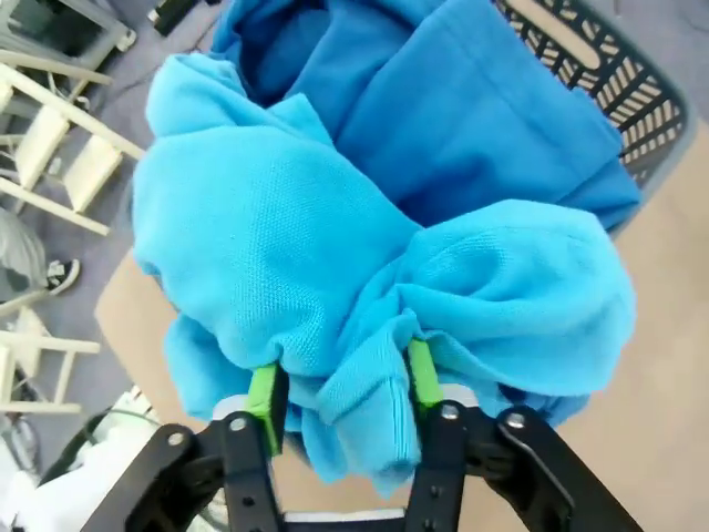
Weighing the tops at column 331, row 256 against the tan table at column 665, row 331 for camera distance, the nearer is the tops.
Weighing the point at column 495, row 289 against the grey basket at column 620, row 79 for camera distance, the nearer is the point at column 495, row 289.
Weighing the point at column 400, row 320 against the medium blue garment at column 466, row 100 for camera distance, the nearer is the point at column 400, row 320.
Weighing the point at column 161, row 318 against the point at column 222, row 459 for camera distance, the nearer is the point at column 222, row 459.
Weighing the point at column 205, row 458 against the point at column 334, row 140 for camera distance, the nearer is the point at column 205, row 458.
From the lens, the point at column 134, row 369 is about 389 millimetres away.
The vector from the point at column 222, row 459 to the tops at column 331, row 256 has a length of 73 millimetres.
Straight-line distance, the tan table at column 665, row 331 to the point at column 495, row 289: 256 millimetres.
